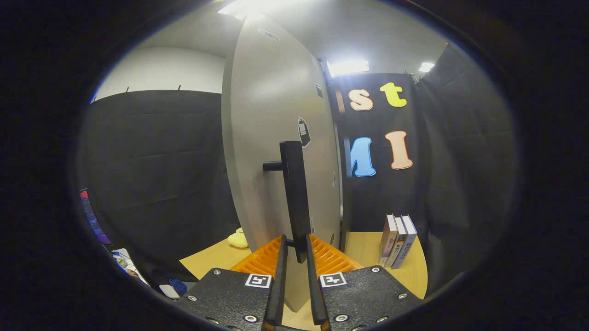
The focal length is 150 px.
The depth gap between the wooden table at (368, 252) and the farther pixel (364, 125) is 22.6 cm.
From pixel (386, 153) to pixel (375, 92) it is 45.3 cm.
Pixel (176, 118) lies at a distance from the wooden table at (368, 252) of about 165.6 cm.
